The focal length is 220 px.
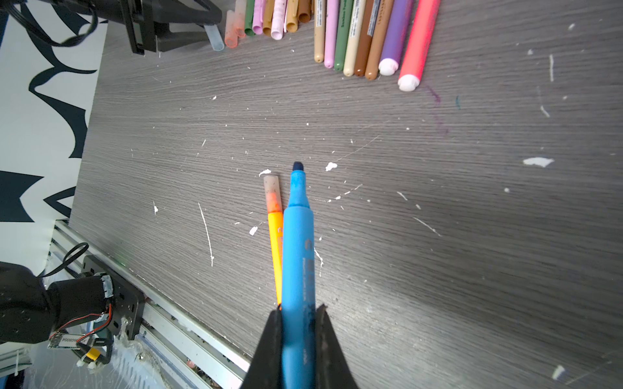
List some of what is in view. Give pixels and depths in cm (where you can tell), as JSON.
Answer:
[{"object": "clear cap", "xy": [271, 188]}, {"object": "blue pen", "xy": [299, 242], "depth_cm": 9.5}]

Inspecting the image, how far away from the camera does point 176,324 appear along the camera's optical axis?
0.283m

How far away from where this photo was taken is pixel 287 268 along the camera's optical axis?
0.092 meters

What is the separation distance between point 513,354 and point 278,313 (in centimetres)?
15.4

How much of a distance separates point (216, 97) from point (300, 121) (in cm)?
13.9

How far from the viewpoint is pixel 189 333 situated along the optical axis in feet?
0.885

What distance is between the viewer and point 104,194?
416 millimetres

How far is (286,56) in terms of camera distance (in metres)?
0.240

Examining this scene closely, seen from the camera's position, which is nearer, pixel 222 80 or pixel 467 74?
pixel 467 74

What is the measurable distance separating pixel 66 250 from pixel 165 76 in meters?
0.423

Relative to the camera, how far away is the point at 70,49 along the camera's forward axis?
19.35 inches

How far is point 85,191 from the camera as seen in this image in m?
0.459

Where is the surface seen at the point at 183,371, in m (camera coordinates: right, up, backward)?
(-0.138, -0.197, -0.261)

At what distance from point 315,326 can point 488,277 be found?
0.133 meters

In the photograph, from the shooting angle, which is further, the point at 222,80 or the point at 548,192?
the point at 222,80

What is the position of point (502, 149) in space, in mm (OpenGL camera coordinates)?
(136, 29, -145)

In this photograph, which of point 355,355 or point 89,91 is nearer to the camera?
point 355,355

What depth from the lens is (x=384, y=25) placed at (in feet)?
0.596
